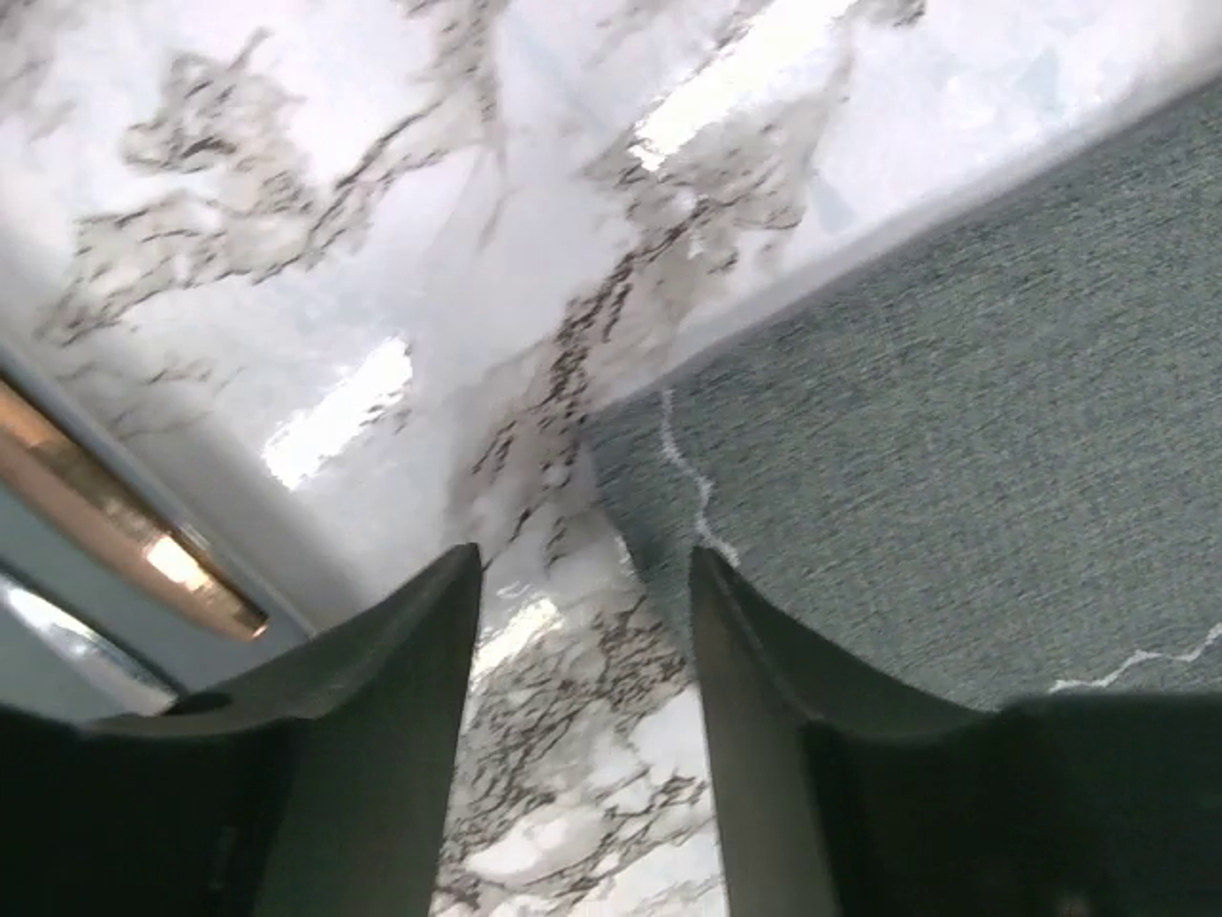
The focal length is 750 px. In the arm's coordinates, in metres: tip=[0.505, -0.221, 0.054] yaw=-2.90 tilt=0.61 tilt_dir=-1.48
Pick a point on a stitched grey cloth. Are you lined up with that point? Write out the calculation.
Stitched grey cloth: at (961, 459)
Where the gripper would land if it went straight down: (576, 515)
Offset right in the picture ≈ 0.094 m
Offset up in the picture ≈ 0.011 m
Picture right, in the arm's axes = (cos(yaw), sin(yaw)) = (cos(-2.90), sin(-2.90)) = (-0.971, -0.239)
Picture up, in the arm's axes = (-sin(yaw), cos(yaw)) = (0.239, -0.971)
Move = offset right * picture right + offset up * picture up = 0.094 * (-0.971, -0.239) + 0.011 * (0.239, -0.971) = (-0.089, -0.033) m
Target = tip + move = (0.505, -0.221) + (-0.089, -0.033) = (0.416, -0.254) m
Distance to move = sqrt((-0.089)^2 + (-0.033)^2) = 0.095 m
Lined up (within 0.02 m)? 0.095 >= 0.02, so no
